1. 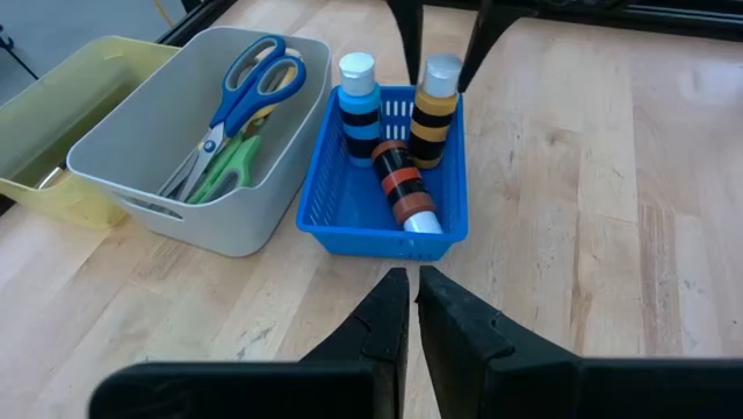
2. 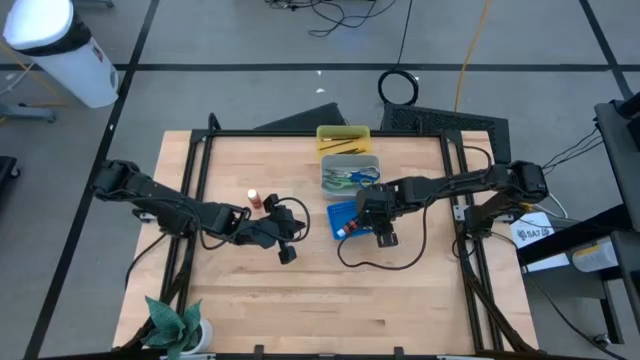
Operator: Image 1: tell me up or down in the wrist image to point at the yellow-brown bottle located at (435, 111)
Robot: In the picture, up.
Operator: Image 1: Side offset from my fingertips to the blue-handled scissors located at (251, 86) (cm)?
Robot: 11.9 cm to the left, roughly.
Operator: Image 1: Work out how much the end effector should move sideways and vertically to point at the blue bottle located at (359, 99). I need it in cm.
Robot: Just 2.3 cm to the left and 3.9 cm up.
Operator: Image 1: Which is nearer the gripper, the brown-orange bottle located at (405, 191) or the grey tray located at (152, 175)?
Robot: Nearer: the brown-orange bottle
